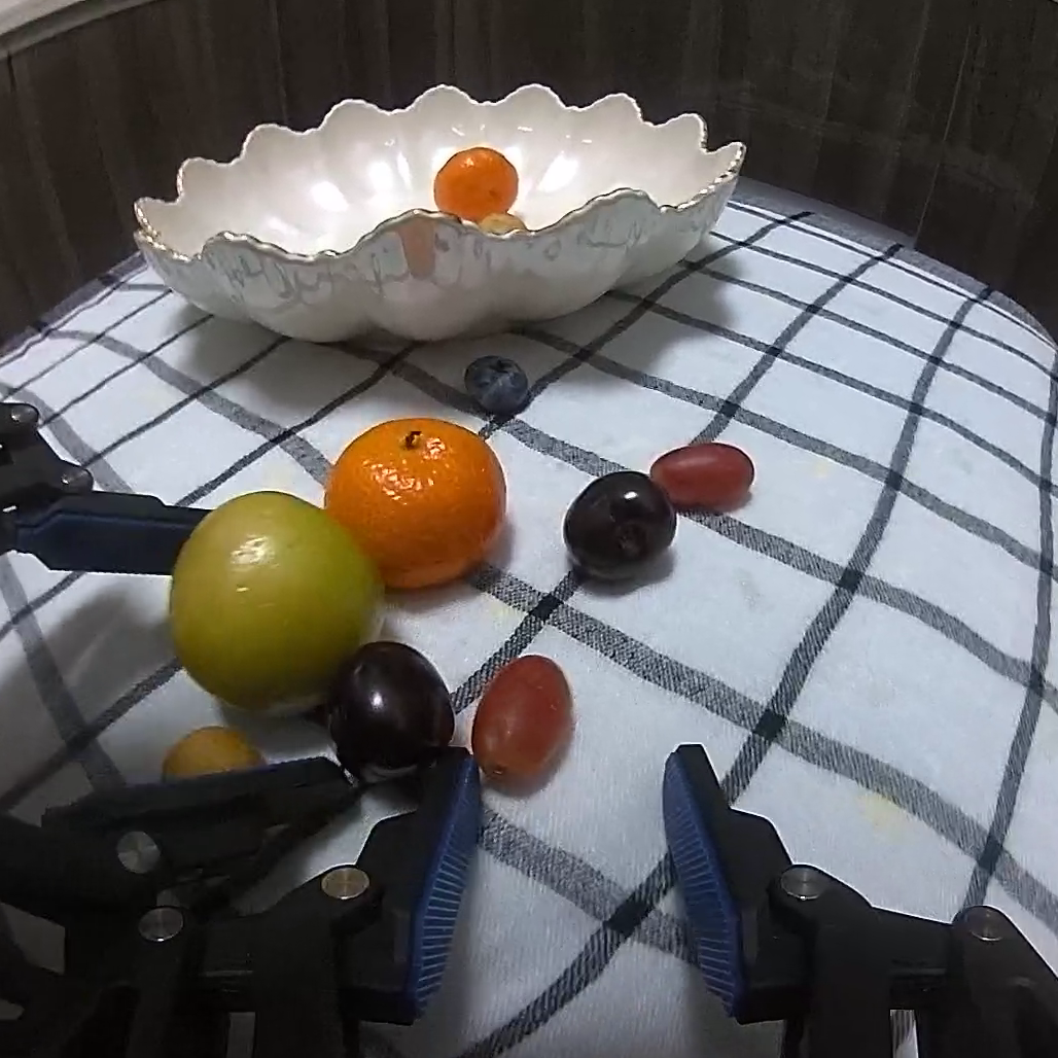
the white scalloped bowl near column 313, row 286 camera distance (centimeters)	17.2
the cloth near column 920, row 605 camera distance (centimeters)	15.5
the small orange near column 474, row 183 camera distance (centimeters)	26.6
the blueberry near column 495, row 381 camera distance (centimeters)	19.9
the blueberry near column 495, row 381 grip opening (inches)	0.8
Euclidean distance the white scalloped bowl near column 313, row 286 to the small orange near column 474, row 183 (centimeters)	14.7
